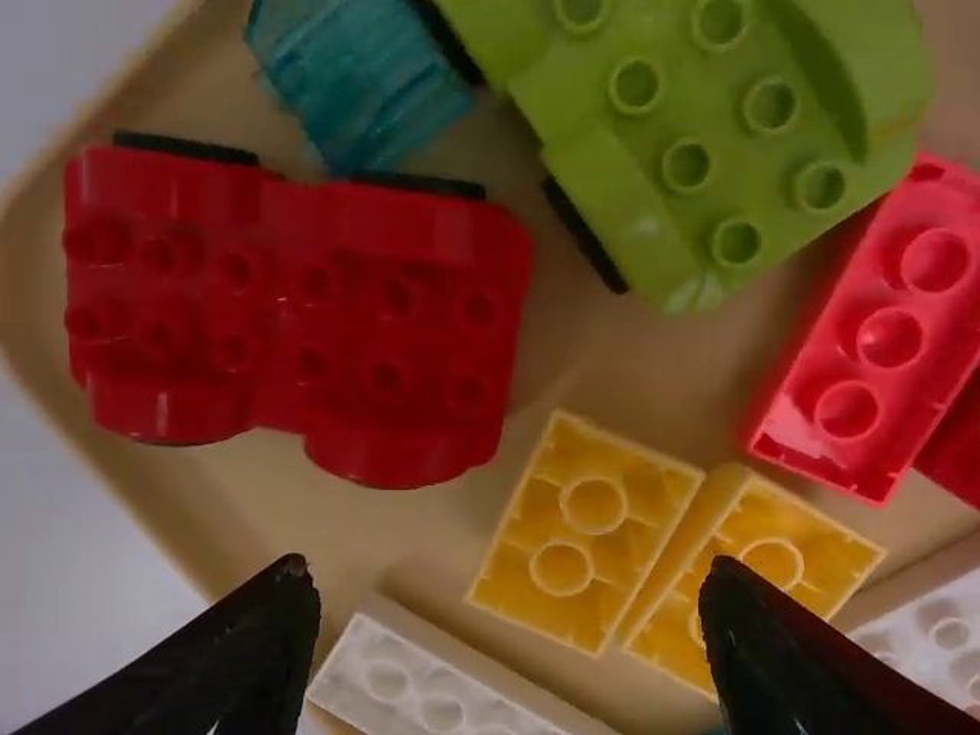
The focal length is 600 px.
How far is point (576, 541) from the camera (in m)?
0.13
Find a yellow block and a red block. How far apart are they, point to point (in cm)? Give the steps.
Yellow block: pixel (597, 506), depth ≈ 12.4 cm
Red block: pixel (882, 356), depth ≈ 12.3 cm
Offset in the image plane ≈ 6.7 cm
Depth offset = 12.4 - 12.3 = 0.1 cm
Total distance = √(offset in the image plane² + depth offset²) = √(6.7² + 0.1²) = 6.7 cm
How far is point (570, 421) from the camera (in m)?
0.12
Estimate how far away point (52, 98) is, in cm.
13.5
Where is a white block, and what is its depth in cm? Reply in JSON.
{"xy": [395, 677], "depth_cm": 15.2}
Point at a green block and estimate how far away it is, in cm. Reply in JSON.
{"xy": [737, 126], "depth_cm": 10.4}
